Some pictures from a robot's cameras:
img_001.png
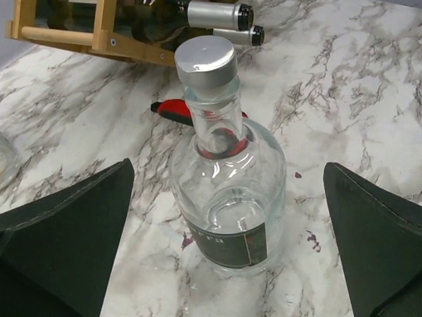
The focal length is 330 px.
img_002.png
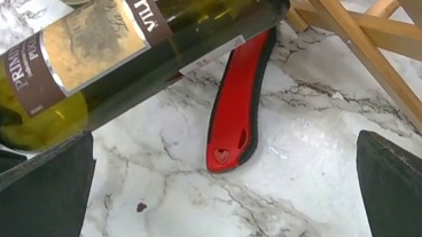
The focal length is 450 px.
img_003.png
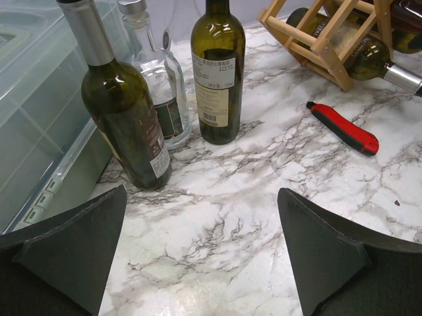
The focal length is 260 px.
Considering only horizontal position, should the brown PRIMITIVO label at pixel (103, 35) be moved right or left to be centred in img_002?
Right
